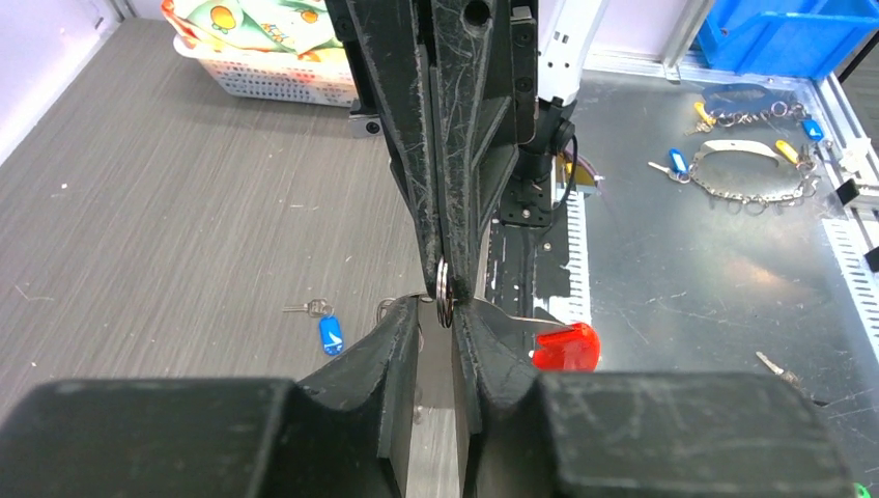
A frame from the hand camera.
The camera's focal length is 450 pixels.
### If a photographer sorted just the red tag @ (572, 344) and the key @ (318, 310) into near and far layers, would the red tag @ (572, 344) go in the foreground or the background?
the foreground

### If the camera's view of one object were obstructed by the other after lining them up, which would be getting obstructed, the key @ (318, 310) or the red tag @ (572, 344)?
the key

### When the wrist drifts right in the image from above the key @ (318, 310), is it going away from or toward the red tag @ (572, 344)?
toward

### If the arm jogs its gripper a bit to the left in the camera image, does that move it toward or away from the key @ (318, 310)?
toward

